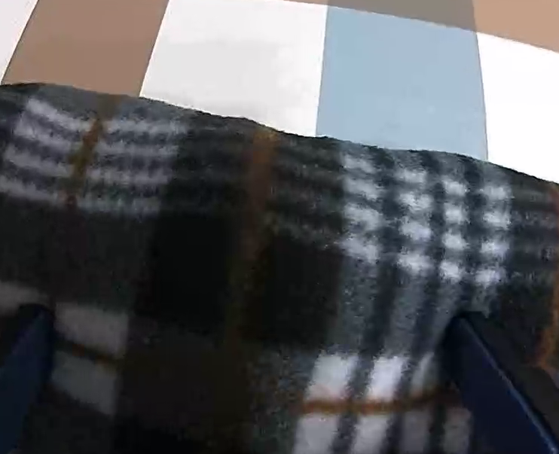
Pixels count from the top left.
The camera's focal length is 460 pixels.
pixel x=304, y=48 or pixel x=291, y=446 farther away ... Pixel x=304, y=48.
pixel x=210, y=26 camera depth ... 144 mm.
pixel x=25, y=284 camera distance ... 99 mm.
